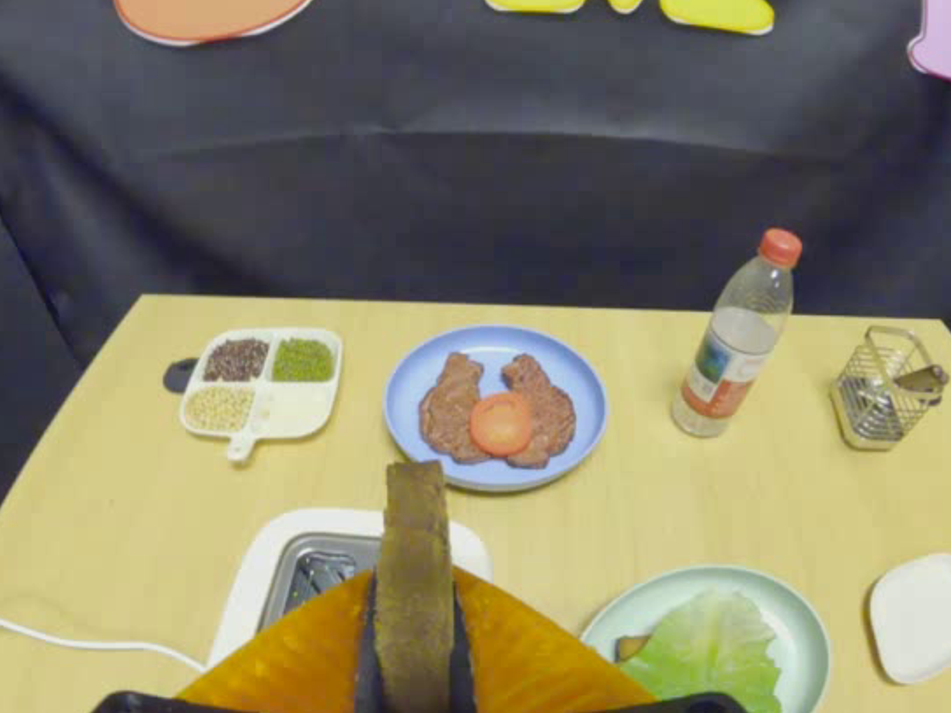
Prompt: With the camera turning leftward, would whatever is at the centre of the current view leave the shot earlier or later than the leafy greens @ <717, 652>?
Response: later

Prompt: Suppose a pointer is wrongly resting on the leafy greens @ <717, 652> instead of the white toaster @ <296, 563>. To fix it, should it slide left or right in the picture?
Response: left

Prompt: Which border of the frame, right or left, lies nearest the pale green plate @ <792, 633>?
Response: right

